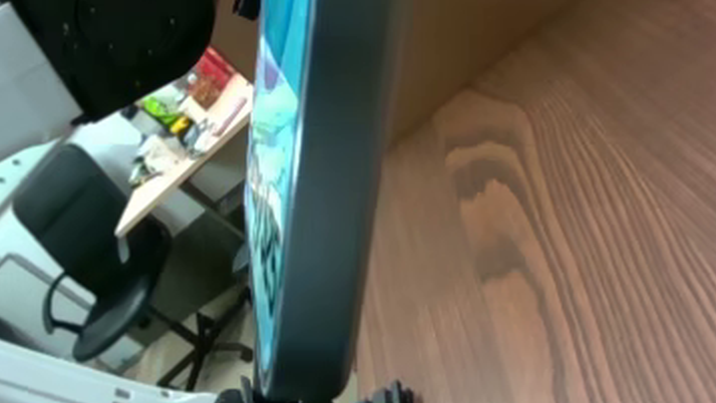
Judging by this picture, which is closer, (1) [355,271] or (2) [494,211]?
(1) [355,271]

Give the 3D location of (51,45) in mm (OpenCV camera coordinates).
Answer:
(-110, -56, 220)

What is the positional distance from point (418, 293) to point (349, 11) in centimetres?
58.1

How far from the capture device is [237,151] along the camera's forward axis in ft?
7.965

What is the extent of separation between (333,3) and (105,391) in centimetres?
33.3

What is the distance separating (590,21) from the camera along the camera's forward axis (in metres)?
0.711

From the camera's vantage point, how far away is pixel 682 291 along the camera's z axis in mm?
432

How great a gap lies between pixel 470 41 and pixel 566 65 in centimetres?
12.8

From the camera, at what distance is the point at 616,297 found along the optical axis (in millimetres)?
464

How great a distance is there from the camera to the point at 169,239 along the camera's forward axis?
8.438 feet

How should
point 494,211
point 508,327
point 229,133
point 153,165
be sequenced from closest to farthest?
point 508,327 → point 494,211 → point 229,133 → point 153,165

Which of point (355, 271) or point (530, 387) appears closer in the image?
point (355, 271)

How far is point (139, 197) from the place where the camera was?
228.5 cm

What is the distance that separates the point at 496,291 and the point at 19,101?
16.32 inches

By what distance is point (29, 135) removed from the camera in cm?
23.6

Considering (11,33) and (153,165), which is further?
(153,165)

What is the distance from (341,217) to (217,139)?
6.482 feet

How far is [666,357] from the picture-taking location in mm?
412

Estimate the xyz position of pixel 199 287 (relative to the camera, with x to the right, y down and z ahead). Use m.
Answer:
(-0.687, 0.371, 2.759)

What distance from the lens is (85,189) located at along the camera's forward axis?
2.523m

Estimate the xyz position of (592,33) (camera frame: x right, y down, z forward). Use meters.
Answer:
(0.237, -0.173, 0.691)

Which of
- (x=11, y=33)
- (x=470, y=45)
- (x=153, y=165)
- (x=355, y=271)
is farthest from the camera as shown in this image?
(x=153, y=165)

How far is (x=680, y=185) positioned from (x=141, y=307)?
7.077 ft
